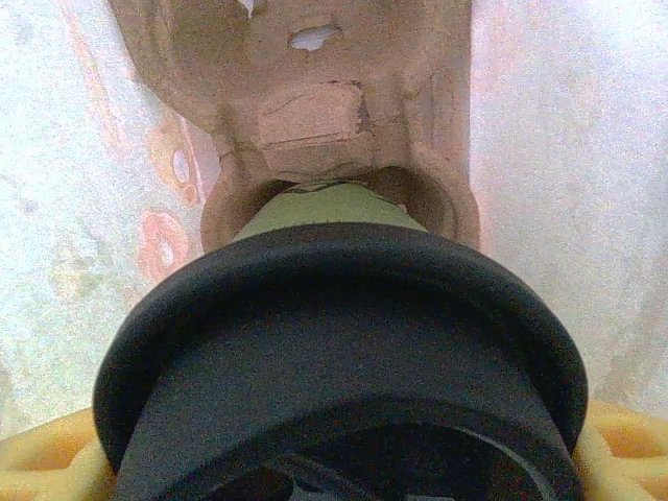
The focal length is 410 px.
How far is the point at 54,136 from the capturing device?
0.177 meters

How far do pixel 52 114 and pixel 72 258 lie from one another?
0.070 metres

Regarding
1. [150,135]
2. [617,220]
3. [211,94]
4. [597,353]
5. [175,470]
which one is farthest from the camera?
[597,353]

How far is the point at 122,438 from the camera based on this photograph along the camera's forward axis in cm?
6.6

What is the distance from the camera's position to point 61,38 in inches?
6.31

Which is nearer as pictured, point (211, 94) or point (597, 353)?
point (211, 94)

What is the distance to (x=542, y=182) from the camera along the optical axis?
0.195 metres

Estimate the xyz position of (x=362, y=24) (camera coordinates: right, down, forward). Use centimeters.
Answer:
(0.9, -8.2, 14.6)

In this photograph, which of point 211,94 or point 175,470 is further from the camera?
point 211,94

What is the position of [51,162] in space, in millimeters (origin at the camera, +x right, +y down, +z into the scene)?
(-128, -40, 181)

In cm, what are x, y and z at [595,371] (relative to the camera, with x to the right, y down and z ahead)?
(15.6, 7.3, 24.4)

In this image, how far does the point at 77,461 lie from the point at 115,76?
0.513 feet

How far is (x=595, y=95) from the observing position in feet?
0.588

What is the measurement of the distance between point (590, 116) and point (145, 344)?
202 millimetres

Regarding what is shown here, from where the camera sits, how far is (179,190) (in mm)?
186

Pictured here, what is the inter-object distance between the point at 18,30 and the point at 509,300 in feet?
0.668

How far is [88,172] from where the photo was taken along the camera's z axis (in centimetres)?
18.4

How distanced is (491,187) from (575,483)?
0.515 ft

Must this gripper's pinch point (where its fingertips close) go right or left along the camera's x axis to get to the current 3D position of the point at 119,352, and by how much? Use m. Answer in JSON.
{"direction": "left", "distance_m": 0.035}

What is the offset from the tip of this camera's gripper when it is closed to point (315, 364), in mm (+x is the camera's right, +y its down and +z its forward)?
(-4, -21, -42)

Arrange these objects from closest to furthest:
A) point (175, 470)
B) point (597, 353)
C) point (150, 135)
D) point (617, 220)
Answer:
point (175, 470) < point (150, 135) < point (617, 220) < point (597, 353)

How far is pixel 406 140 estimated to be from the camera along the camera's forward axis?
0.136 meters

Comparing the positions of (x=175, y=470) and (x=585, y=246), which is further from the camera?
(x=585, y=246)

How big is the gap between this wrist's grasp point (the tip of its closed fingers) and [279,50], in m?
0.129

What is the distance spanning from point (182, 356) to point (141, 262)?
0.527 ft

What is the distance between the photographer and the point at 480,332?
63 millimetres

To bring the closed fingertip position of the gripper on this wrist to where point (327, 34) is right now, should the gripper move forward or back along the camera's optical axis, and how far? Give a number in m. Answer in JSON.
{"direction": "forward", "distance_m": 0.059}
